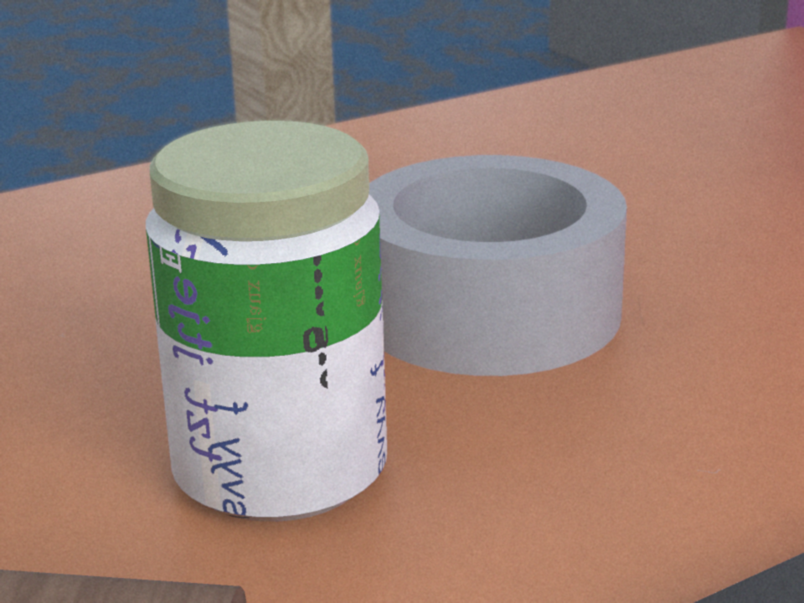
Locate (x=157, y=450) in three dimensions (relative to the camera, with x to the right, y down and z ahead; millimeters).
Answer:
(-85, 52, 513)

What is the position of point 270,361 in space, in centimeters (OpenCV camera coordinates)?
(-3.9, 1.8, 44.0)

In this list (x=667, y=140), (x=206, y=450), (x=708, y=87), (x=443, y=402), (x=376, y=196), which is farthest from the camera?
(x=708, y=87)

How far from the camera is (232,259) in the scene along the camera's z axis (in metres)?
0.43

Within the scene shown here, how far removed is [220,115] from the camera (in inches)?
110.92

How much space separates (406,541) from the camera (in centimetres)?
46.1

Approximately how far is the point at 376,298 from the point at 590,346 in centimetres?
13.4

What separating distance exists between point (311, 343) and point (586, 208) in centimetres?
17.2

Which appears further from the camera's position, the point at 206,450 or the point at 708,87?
the point at 708,87

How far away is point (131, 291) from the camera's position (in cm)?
62.8

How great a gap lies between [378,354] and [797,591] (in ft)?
0.48

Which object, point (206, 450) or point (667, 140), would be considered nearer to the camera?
point (206, 450)

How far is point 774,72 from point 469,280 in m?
0.41

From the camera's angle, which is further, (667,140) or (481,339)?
(667,140)

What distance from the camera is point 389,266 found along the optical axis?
1.817 ft

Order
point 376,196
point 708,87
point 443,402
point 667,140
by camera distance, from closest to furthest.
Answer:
point 443,402, point 376,196, point 667,140, point 708,87

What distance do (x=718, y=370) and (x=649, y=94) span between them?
1.072ft

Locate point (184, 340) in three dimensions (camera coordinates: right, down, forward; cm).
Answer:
(-6.6, 1.2, 44.7)

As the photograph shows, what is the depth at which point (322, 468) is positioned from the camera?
46.2cm

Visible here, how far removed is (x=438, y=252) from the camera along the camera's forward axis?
540 mm

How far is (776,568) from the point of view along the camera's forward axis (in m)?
0.42

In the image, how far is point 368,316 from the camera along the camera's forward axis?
0.46 metres

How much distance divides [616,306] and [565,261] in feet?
0.15
